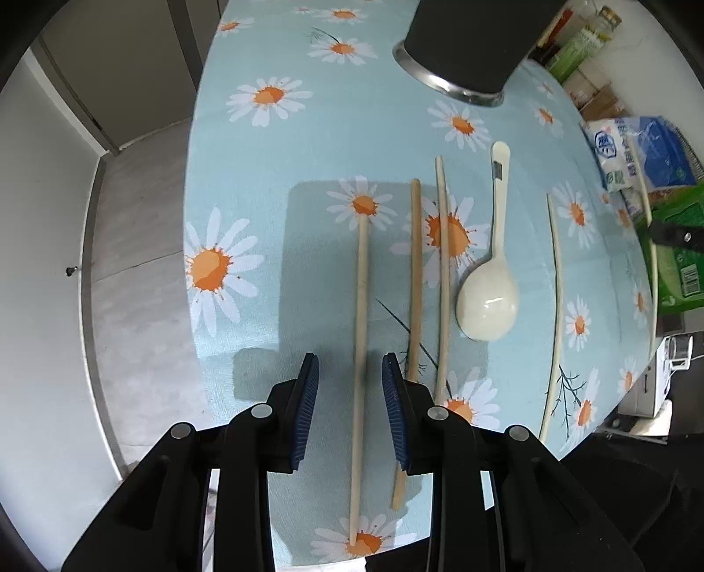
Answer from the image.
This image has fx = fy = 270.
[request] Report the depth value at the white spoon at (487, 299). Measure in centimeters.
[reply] 13.7 cm
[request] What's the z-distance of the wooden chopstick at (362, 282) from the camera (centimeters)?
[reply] 13.8 cm
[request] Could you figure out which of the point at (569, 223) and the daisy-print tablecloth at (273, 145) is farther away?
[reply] the point at (569, 223)
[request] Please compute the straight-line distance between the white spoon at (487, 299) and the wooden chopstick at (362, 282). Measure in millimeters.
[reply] 70 mm
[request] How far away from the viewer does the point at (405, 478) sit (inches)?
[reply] 4.9 in
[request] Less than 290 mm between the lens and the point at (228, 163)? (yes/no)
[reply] yes
